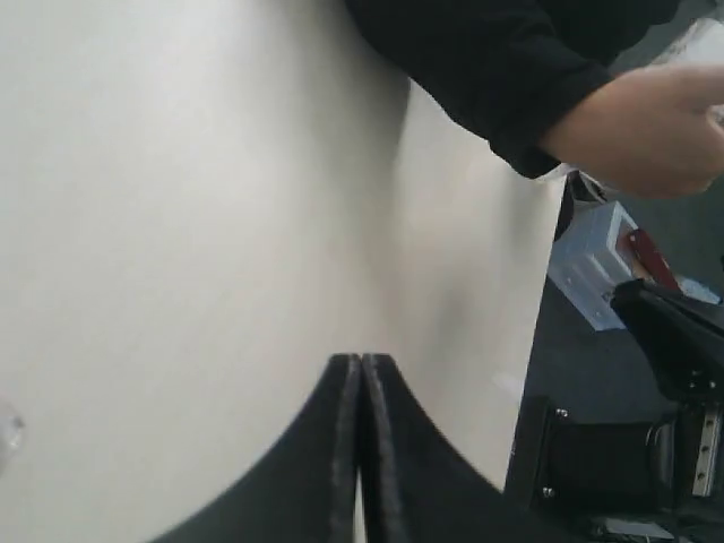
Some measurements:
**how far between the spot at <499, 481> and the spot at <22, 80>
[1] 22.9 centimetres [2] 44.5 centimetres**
2

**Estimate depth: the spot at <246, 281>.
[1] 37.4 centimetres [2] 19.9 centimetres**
1

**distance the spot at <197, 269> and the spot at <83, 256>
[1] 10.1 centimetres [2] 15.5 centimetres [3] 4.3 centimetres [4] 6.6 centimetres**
4

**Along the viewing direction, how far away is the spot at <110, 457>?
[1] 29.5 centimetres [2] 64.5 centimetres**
1

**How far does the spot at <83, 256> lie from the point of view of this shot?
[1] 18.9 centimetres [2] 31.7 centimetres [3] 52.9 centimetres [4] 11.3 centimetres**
2

